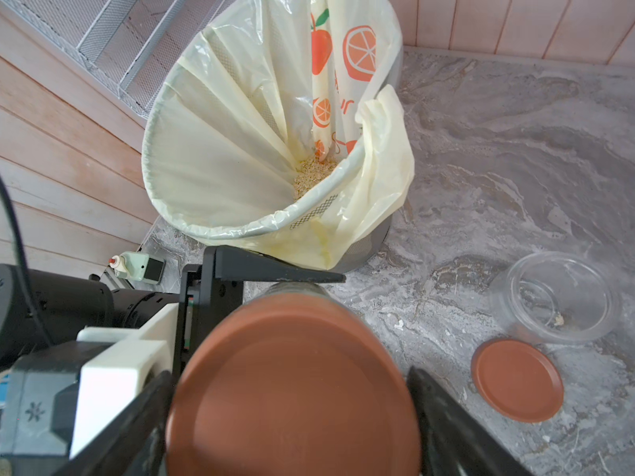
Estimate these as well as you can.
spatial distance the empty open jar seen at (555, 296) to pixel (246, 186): 42 cm
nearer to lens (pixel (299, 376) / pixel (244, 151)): pixel (299, 376)
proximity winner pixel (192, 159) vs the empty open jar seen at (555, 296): pixel (192, 159)
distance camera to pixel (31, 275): 13 cm
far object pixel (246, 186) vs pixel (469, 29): pixel (469, 29)
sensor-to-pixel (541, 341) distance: 36 cm
